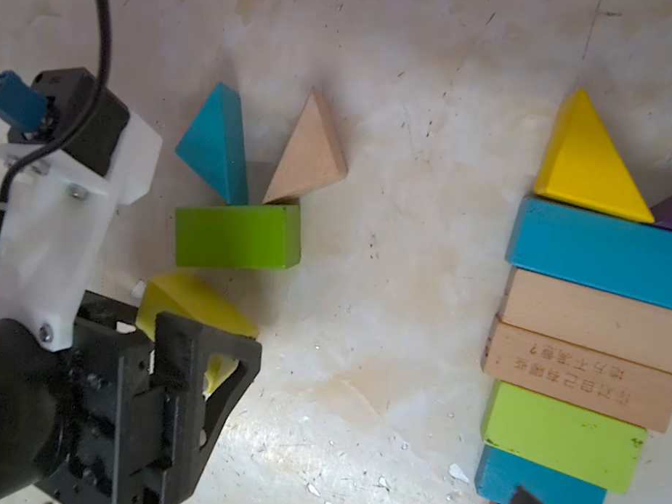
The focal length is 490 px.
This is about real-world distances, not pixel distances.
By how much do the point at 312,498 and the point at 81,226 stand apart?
19.3cm

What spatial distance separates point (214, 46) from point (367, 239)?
0.13 meters

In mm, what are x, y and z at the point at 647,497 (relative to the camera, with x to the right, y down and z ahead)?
(142, 106, 246)

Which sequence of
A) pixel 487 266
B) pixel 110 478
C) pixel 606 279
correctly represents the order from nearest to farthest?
pixel 110 478 < pixel 606 279 < pixel 487 266

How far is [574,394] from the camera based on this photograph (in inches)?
9.25

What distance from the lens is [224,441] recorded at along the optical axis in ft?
0.93

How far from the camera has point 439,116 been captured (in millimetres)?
252

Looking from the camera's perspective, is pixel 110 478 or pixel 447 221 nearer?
pixel 110 478

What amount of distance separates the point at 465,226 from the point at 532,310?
1.87 inches

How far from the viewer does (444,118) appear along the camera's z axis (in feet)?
0.83

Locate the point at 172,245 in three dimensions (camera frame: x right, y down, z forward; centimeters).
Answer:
(-9.9, -0.4, 28.1)

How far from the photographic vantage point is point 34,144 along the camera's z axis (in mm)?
160

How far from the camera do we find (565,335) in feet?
0.77

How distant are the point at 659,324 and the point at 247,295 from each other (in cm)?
19.4

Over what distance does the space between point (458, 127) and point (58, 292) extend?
19.4cm

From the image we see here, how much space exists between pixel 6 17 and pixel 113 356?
0.26 metres

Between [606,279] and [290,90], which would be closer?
[606,279]

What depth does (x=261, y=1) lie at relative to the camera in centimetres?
26.4

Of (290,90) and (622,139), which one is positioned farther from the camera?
(290,90)

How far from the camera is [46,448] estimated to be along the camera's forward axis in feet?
0.51

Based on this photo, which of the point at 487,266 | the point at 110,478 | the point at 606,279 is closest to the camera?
the point at 110,478

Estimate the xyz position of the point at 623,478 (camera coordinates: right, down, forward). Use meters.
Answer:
(0.124, 0.094, 0.233)

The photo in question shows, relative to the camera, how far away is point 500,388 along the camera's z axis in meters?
0.24
